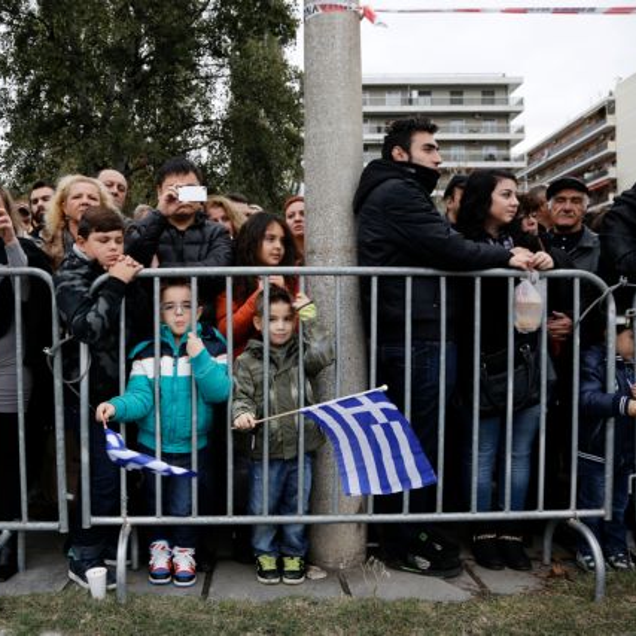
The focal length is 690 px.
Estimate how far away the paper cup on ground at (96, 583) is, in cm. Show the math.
Edge pixels: (97, 566), (95, 599)
Real span ≈ 15.5 cm
Span in pixels = √((97 - 95)² + (599 - 566)²) = 33 px
Depth = focal length × real span / span in pixels = 690 × 15.5 / 33 = 324.1 cm
